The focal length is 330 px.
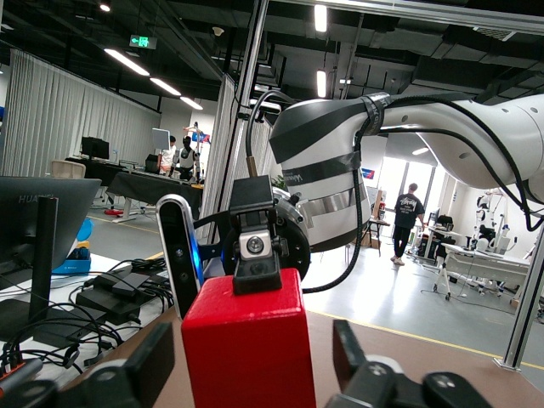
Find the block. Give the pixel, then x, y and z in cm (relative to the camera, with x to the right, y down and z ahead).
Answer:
(249, 341), at (-1.1, 5.8, 14.2)

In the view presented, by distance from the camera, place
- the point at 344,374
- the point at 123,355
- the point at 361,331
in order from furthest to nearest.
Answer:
1. the point at 361,331
2. the point at 123,355
3. the point at 344,374

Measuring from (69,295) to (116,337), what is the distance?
0.324 metres

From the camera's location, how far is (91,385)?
4.08 inches

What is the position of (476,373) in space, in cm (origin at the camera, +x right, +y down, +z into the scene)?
(69.1, 56.8, 111.8)

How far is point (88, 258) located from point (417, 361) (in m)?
1.265

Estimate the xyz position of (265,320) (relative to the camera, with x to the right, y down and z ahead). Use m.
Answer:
(-0.004, 0.049, 0.142)

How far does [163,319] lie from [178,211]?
0.837 meters

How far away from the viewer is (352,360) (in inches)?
4.64

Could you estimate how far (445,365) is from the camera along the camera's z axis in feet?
3.697

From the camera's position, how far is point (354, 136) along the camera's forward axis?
1.316 ft

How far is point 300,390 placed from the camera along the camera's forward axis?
0.145 meters

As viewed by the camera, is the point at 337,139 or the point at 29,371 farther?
the point at 29,371

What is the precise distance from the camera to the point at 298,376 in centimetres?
14.4

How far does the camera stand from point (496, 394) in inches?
39.43

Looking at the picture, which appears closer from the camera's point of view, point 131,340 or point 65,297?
point 131,340

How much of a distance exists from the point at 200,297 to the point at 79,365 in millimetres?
741

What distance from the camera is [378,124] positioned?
40.7 cm
